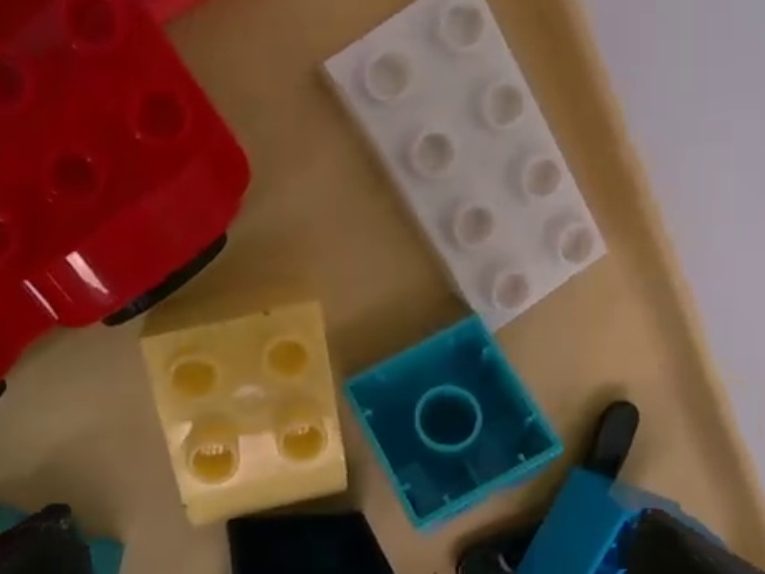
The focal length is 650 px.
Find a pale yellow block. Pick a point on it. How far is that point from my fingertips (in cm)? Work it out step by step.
Where the fingertips would meet: pixel (353, 545), depth ~ 9.5 cm
Pale yellow block: pixel (267, 460), depth ~ 12.4 cm
Ahead = object depth - fingertip depth = 12.4 - 9.5 = 2.9 cm
Right of the fingertips ~ -1.6 cm
Down from the fingertips ~ -0.6 cm
Total distance = sqrt(ahead**2 + right**2 + down**2) = sqrt(2.9**2 + (-1.6)**2 + (-0.6)**2) = 3.4 cm
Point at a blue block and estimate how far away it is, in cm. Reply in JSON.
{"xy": [595, 554], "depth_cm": 14.0}
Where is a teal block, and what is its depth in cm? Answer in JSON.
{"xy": [456, 419], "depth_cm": 13.4}
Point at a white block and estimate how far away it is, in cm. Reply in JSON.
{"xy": [471, 157], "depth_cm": 12.9}
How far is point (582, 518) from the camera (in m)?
0.148
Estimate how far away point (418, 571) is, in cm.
16.4
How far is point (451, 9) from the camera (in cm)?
12.1
